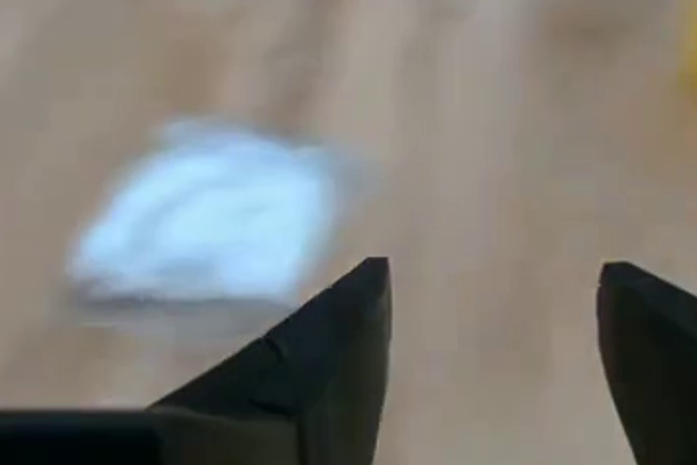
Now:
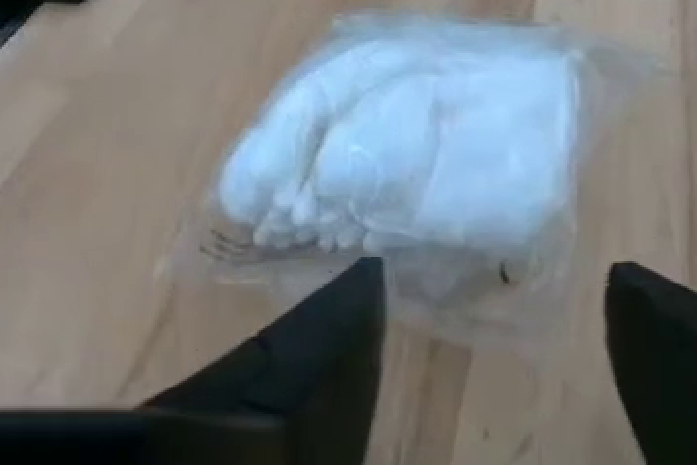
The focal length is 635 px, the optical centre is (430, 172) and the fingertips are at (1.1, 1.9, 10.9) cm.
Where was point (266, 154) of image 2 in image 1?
[119, 233]
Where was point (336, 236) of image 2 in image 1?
[164, 291]
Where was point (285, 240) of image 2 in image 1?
[132, 297]
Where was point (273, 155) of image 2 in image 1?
[124, 235]
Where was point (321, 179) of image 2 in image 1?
[153, 252]
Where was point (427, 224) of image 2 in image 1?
[219, 285]
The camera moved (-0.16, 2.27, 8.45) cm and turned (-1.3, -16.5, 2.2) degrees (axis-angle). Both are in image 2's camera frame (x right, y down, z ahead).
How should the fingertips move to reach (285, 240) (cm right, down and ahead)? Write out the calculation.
In image 1: (132, 297)
Lens distortion: small
Without the rotation = (132, 297) rotated by (1.3, 16.5, -2.2) degrees = (338, 279)
Parallax in x = 338 - 285 = 53 px
Pixels from centre = 338 - 430 = -92 px
Depth = (focal length * move right - pixels from centre * move ahead) / parallax = (635 * (-0.16) - (-92) * 8.45) / 53 = (-101.6 - (-777.4)) / 53 = 675.8 / 53 = 12.8 cm
Right of the camera = (x - centre x) * depth / focal length = (285 - 430) * 12.8 / 635 = -2.9 cm
Down from the camera = (y - centre y) * depth / focal length = (240 - 172) * 12.8 / 635 = 1.4 cm
Offset = (right, down, depth) - fingertips = (-2.9, 1.4, 12.8) - (1.1, 1.9, 10.9) = (-4.0, -0.5, 1.9) cm
Would closing now pinch that exact spot? no
